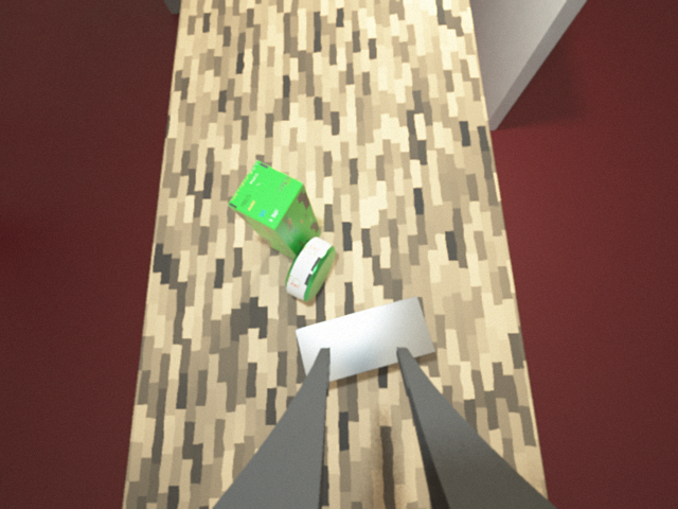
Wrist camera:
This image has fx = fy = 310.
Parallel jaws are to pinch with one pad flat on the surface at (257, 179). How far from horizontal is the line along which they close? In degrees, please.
90 degrees

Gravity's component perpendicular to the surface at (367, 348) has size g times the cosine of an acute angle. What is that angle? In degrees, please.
0 degrees

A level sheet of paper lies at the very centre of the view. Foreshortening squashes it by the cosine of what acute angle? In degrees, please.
14 degrees

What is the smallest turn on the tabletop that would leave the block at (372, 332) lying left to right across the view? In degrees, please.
15 degrees

